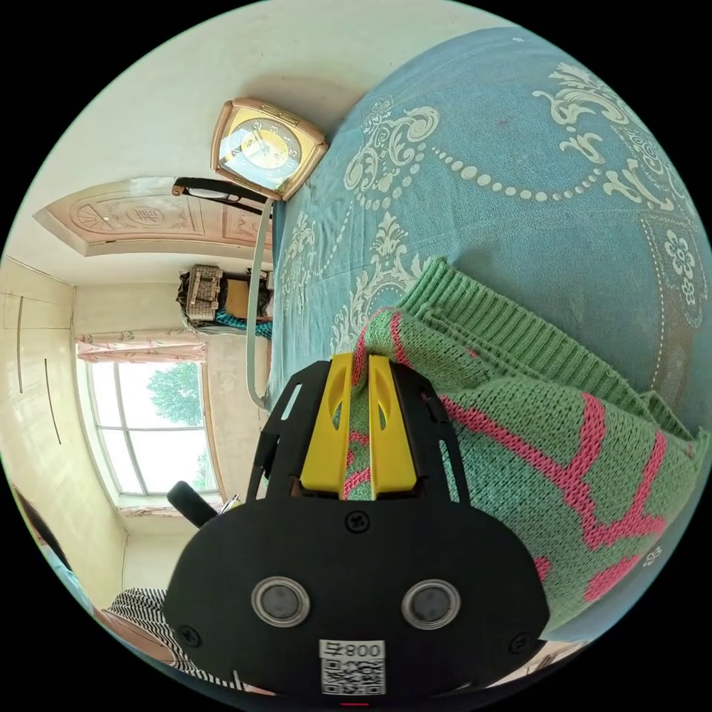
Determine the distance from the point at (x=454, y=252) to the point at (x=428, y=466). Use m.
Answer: 0.2 m
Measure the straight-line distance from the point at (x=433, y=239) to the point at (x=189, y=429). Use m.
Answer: 3.3 m
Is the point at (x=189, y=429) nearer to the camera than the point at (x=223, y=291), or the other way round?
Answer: the point at (x=223, y=291)
